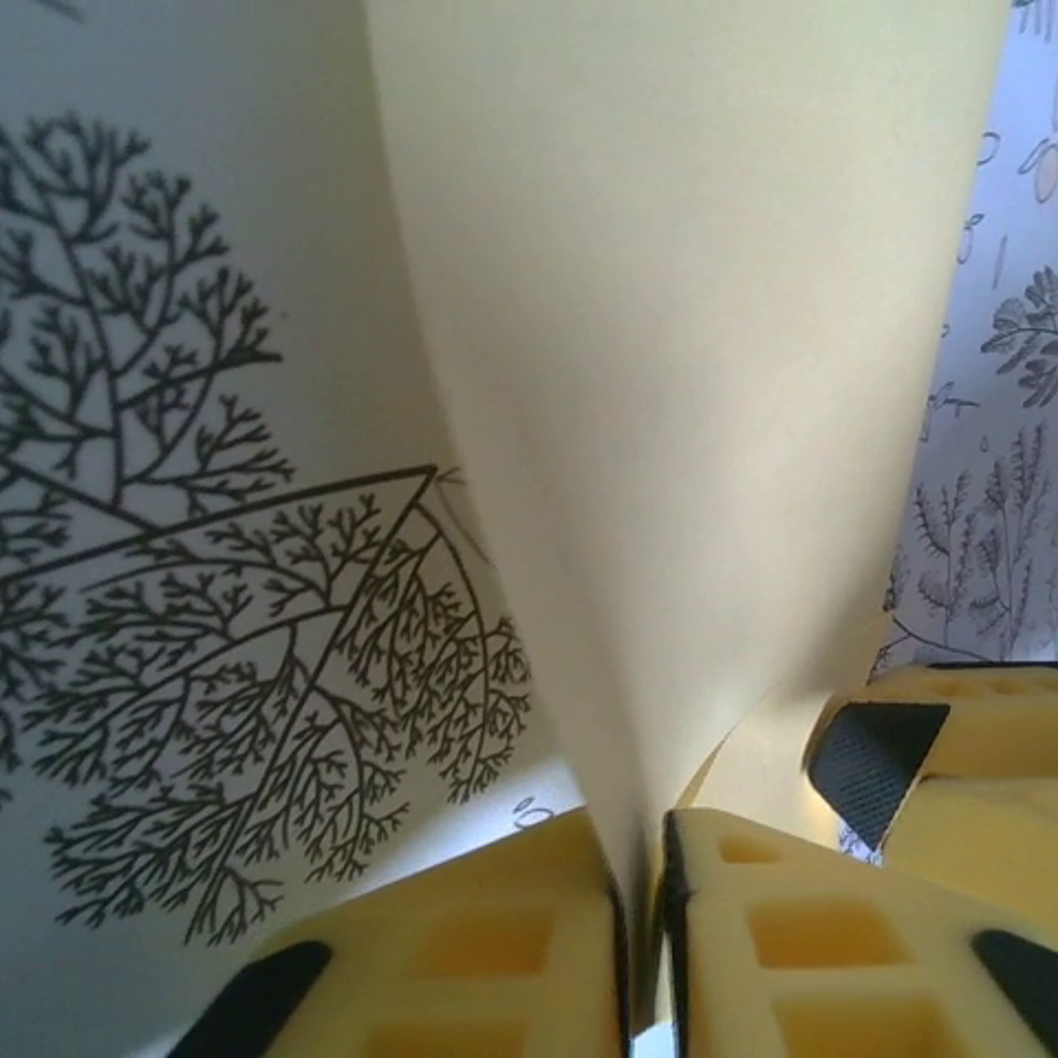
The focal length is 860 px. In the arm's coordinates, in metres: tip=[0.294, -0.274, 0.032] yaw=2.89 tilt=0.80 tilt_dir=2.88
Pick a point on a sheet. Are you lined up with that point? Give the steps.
Sheet: pixel (695, 331)
Spot straight below the gripper: (548, 770)
Gap right in the image ≈ 0.025 m
Gap up in the image ≈ 0.049 m
Image right, in the arm's axes = (cos(yaw), sin(yaw)) = (cos(2.89), sin(2.89)) = (-0.969, 0.249)
Image up, in the arm's axes = (-sin(yaw), cos(yaw)) = (-0.249, -0.969)
Move = gap right × image right + gap up × image up = 0.025 × (-0.969, 0.249) + 0.049 × (-0.249, -0.969) = (-0.036, -0.041) m
New position = tip + move = (0.294, -0.274) + (-0.036, -0.041) = (0.258, -0.315) m
Length of the move = √((-0.036)² + (-0.041)²) = 0.055 m
Lined up (within 0.02 m)? 0.055 ≥ 0.02, so no
